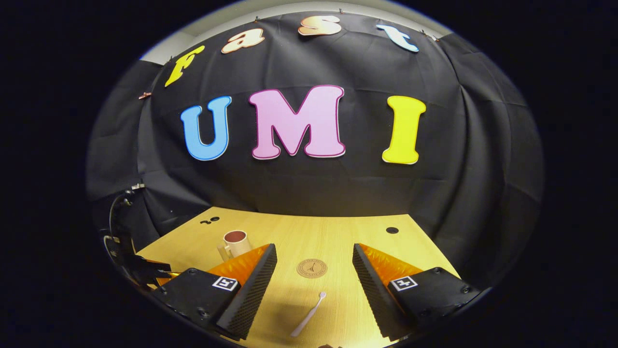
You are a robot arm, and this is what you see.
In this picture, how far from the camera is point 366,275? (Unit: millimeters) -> 90 millimeters.
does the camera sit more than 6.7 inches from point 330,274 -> Yes.
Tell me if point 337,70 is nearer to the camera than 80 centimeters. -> Yes.
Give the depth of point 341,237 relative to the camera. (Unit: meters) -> 0.521 meters.
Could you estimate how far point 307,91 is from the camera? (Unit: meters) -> 0.481 meters.
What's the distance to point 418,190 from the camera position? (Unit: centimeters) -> 55.5 centimeters.
